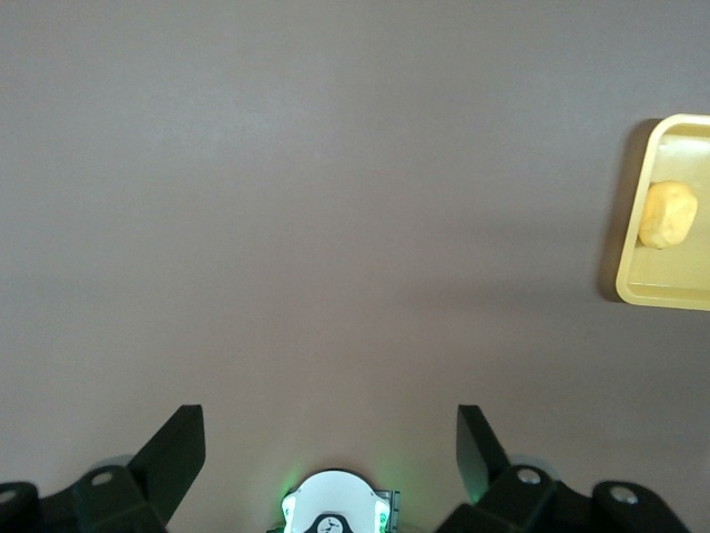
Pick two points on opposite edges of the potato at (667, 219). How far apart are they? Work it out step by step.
Real span ≈ 9.2 cm
Opposite edges: (660, 248), (676, 183)
Span in pixels = √((676 - 660)² + (248 - 183)²) = 67 px
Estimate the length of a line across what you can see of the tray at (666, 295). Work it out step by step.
Real span ≈ 25.7 cm
Opposite edges: (662, 120), (662, 305)
Span in pixels = 305 - 120 = 185 px
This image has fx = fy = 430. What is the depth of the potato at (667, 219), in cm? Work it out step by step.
Depth = focal length · real span / span in pixels = 430 · 9.2 / 67 = 59.0 cm
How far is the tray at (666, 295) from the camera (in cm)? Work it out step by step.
Depth = focal length · real span / span in pixels = 430 · 25.7 / 185 = 59.7 cm
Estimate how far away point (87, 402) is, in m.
0.731
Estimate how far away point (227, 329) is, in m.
0.684
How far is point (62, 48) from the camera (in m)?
0.596
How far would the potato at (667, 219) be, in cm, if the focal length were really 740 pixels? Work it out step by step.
Depth = focal length · real span / span in pixels = 740 · 9.2 / 67 = 101.6 cm
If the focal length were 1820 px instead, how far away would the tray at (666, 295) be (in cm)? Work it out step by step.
Depth = focal length · real span / span in pixels = 1820 · 25.7 / 185 = 252.8 cm
